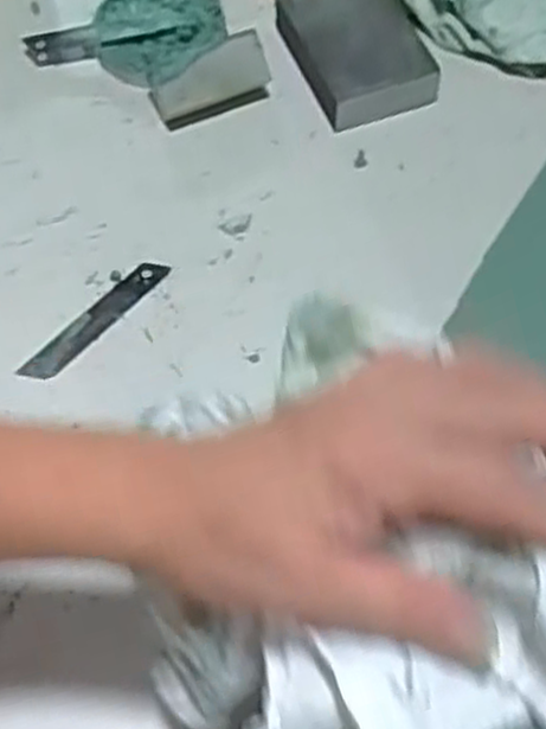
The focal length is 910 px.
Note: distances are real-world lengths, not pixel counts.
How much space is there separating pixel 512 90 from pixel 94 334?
0.301 meters

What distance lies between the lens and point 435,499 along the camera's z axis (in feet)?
0.892

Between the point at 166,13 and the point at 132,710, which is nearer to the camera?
the point at 132,710

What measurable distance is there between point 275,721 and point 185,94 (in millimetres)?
397

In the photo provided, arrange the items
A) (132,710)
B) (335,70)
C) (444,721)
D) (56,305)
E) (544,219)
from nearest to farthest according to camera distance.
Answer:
(444,721)
(132,710)
(544,219)
(56,305)
(335,70)

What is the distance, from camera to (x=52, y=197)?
550 mm

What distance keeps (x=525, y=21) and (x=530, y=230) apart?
21.1 cm

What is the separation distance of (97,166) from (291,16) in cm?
15.8

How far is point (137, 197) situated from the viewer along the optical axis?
1.811 ft

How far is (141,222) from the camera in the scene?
54.1cm

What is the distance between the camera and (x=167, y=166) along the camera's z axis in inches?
22.13

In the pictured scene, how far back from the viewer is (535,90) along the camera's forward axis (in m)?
0.593

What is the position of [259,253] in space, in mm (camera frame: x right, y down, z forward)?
(-8, -62, 535)

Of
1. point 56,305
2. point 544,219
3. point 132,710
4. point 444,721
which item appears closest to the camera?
point 444,721

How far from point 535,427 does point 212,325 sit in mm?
260

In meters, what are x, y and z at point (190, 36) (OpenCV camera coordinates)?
(-0.052, -0.201, 0.599)

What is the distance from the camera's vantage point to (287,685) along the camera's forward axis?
28.0 centimetres

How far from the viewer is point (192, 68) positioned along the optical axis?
0.566 metres

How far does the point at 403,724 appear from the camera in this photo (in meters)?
0.256

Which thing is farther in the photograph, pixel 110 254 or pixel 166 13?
pixel 166 13

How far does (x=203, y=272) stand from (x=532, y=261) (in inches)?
7.26

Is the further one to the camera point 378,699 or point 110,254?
point 110,254

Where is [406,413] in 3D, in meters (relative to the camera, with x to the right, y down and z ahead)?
(0.041, 0.015, 0.282)
